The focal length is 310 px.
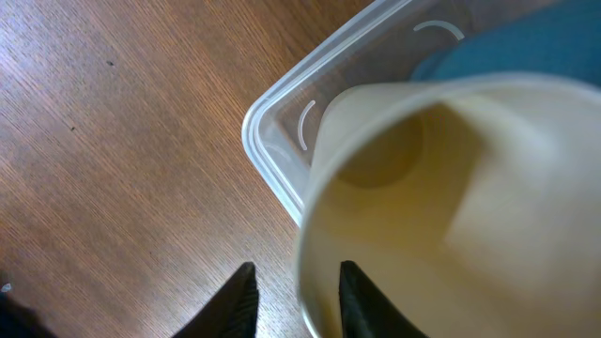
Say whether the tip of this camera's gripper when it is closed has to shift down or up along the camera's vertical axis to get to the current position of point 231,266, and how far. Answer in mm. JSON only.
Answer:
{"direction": "down", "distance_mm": 49}

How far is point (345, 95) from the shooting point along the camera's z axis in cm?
22.9

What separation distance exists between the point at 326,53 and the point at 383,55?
105 millimetres

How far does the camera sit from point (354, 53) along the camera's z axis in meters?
0.230

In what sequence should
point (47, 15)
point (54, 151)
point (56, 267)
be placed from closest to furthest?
point (47, 15) → point (54, 151) → point (56, 267)

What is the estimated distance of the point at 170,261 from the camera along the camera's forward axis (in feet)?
0.848

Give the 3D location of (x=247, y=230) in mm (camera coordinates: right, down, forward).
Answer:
(-46, 51, 257)

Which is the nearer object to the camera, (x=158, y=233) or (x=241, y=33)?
(x=241, y=33)

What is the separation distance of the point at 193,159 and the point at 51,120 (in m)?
0.109

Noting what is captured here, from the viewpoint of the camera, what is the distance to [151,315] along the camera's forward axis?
0.269 m

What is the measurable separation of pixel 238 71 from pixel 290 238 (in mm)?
141

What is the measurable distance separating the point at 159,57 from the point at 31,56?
0.294 feet

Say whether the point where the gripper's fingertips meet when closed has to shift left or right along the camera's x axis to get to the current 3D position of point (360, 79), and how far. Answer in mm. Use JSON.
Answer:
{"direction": "right", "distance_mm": 46}

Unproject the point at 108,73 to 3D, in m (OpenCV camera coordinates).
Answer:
(-0.142, -0.071, 0.223)

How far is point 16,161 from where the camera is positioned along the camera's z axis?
23.3cm

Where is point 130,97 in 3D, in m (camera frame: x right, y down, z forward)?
(-0.128, -0.055, 0.227)

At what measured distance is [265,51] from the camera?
0.226m

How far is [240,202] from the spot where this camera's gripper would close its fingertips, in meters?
0.163

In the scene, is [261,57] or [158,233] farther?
[158,233]

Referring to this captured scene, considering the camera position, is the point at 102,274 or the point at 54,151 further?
the point at 102,274

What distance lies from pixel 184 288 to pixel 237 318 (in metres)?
0.227

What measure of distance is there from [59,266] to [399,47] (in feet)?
1.079

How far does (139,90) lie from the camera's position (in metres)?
0.227

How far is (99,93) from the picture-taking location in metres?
0.225

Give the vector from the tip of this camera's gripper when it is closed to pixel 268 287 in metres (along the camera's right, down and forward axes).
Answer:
(-0.029, 0.071, 0.175)

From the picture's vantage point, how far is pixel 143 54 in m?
0.221

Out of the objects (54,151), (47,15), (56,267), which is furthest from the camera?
(56,267)
